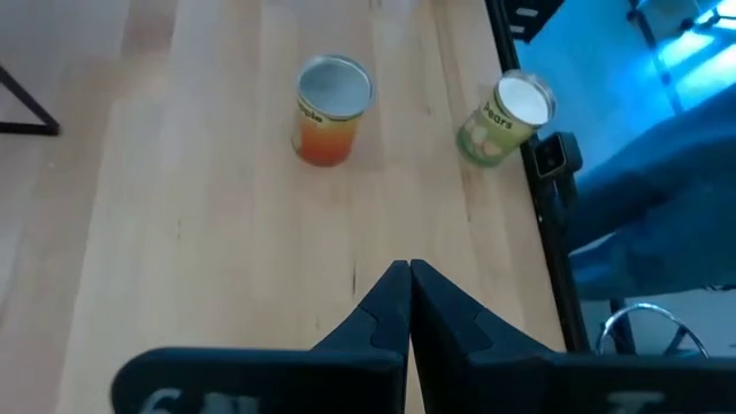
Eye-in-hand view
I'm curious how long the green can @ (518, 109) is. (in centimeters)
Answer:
11.2 centimeters.
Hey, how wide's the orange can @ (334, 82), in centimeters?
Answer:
5.7 centimeters.
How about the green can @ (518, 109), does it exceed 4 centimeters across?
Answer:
Yes.
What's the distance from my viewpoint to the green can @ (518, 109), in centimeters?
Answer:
37.2 centimeters.
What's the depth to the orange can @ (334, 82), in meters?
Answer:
0.332 meters.
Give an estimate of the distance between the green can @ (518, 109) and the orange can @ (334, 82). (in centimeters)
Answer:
18.5 centimeters.
